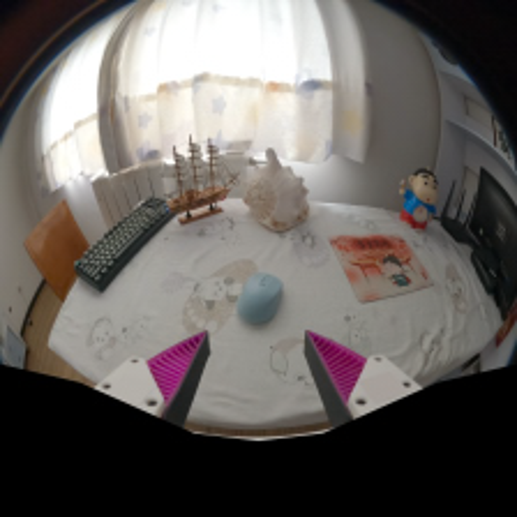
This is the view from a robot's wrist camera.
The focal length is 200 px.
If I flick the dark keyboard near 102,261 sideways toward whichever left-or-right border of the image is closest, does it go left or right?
left
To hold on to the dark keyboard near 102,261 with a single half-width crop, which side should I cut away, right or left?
right
